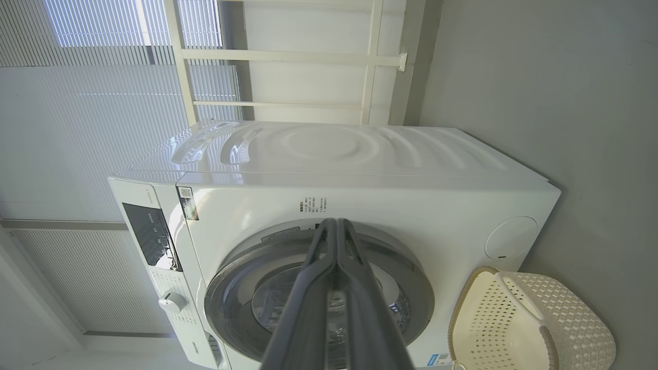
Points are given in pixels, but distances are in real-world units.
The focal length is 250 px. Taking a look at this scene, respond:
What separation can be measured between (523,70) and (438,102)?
0.344 meters

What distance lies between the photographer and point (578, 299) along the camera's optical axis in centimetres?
37.0

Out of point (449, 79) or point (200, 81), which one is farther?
point (200, 81)

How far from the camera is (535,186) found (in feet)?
1.377

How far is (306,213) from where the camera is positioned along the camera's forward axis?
420 millimetres

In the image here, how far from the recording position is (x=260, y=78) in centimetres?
104.2

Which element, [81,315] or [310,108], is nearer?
[310,108]

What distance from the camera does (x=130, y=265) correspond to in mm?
1542

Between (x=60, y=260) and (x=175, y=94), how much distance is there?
4.612 ft

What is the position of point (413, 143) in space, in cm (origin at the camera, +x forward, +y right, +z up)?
(58.3, 19.8, 9.7)

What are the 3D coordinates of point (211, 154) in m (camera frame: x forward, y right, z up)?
(0.493, -0.228, 0.059)

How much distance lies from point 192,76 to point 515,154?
114.7 centimetres

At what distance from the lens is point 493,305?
1.715ft

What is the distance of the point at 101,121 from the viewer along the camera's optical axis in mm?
1124

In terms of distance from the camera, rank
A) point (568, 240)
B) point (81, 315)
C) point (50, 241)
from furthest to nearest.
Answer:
1. point (81, 315)
2. point (50, 241)
3. point (568, 240)

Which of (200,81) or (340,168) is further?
(200,81)

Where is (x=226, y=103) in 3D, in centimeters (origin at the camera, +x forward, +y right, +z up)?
(105.5, -42.5, 34.2)

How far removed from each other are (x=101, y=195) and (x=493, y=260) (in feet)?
5.682

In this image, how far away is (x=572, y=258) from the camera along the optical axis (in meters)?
0.411

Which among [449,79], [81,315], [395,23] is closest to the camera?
[449,79]

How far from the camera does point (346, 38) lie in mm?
981

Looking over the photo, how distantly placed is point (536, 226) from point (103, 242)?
78.46 inches

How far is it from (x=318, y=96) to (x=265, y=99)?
230 millimetres
